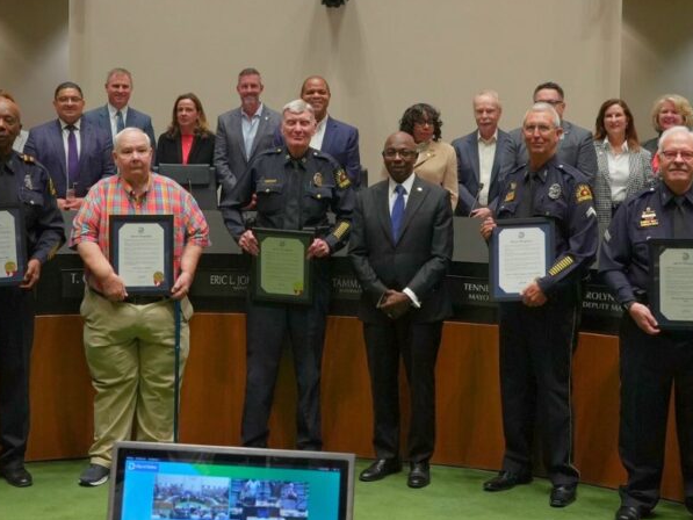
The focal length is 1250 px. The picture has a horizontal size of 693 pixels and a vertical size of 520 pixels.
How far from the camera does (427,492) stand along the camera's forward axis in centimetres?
596

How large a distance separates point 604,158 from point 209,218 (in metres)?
2.13

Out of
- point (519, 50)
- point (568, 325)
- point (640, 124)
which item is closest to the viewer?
point (568, 325)

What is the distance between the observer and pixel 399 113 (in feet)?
30.7

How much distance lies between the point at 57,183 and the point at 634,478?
3386 millimetres

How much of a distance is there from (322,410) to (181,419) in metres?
0.73

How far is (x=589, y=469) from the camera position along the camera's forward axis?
6184mm

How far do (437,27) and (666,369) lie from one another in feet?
15.0

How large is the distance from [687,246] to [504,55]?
4.34 metres

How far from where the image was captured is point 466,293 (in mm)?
6309

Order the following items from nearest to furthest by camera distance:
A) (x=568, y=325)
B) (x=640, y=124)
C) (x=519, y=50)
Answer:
(x=568, y=325), (x=519, y=50), (x=640, y=124)

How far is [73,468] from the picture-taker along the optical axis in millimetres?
6360

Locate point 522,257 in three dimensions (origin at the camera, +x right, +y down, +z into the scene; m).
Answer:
(0.80, -0.01, 5.68)

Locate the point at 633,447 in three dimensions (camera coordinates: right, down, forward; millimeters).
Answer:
(1267, 829, 5548)

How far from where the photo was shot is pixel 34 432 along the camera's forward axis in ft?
21.1

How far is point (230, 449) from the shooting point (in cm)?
255

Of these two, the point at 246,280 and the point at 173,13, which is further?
the point at 173,13

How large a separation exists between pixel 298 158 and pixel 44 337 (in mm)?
1588

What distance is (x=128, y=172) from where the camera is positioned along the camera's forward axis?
18.8 feet

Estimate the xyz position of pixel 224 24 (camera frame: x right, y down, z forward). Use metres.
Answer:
(-0.91, -1.75, 9.34)

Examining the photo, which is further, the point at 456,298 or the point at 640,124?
the point at 640,124

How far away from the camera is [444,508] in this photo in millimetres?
5691

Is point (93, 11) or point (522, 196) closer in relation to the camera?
point (522, 196)
